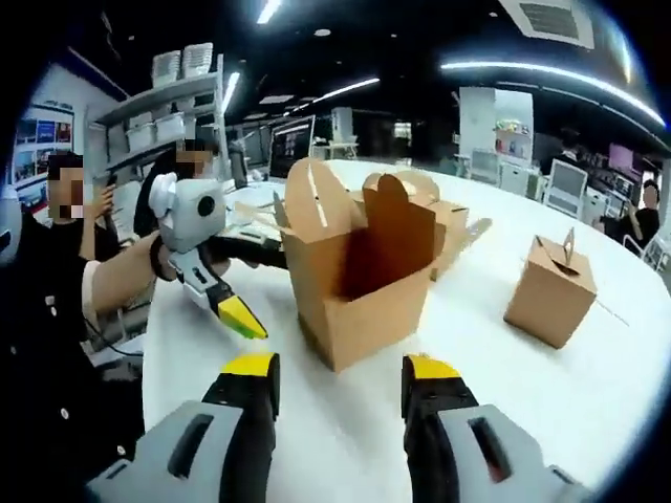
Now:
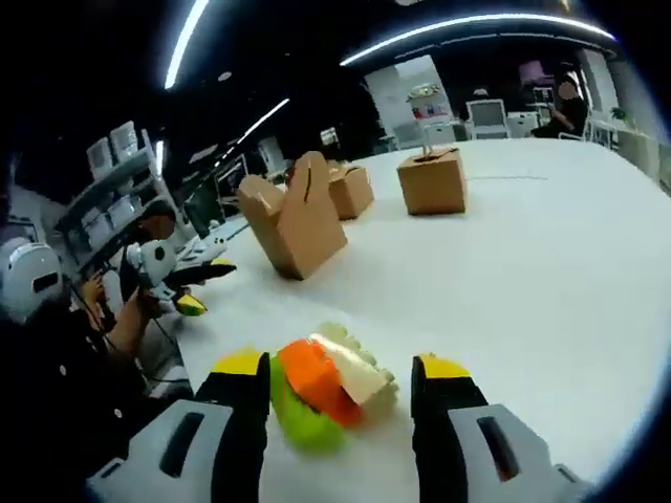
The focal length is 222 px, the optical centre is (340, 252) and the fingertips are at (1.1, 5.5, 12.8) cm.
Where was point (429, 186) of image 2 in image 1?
[550, 302]
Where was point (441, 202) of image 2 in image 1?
[548, 328]
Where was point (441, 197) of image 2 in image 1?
[552, 322]
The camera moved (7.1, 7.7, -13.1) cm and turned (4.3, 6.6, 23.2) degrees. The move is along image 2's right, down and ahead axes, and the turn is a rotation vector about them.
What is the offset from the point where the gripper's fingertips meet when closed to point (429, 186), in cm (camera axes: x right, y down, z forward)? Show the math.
Match in image 1: (550, 302)
Lens distortion: too large to triangulate
Depth ≈ 29.8 cm
Right of the camera ≈ 13.1 cm
Down from the camera ≈ -9.8 cm
Offset = (right, down, depth) - fingertips = (13.1, -9.8, 29.8) - (1.1, 5.5, 12.8) = (12.0, -15.3, 17.0) cm
Between the fingers? no
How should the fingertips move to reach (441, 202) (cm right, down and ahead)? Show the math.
Match in image 1: (548, 328)
Lens distortion: too large to triangulate
Depth ≈ 30.2 cm
Right of the camera ≈ 15.2 cm
Down from the camera ≈ -7.5 cm
Offset = (right, down, depth) - fingertips = (15.2, -7.5, 30.2) - (1.1, 5.5, 12.8) = (14.1, -13.0, 17.4) cm
Between the fingers? no
